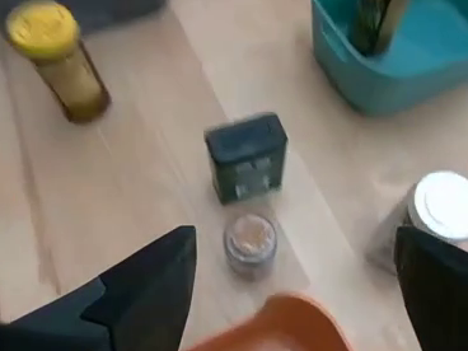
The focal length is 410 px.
Q: If this photo were printed and then turned round through a half circle, which side would the lid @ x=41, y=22 be on, right or left?
A: right
Q: To approach the lid, should a gripper at the image's centre head right or left in the picture?
A: left
